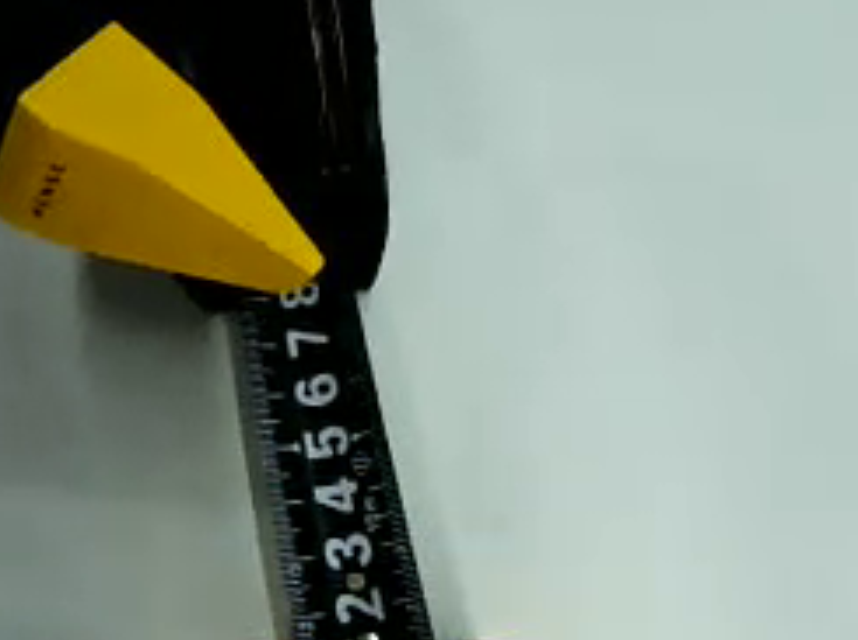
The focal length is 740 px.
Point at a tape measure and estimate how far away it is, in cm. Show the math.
Pixel: (323, 477)
Edge pixels: (266, 531), (399, 500)
Apparent span = √((399 − 266)² + (531 − 500)²) = 137 px
True span ≈ 2.2 cm
Distance = focal length × true span ÷ apparent span = 740 × 2.2 ÷ 137 = 11.9 cm
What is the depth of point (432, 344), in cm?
15.2
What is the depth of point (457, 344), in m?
0.15
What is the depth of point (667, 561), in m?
0.13
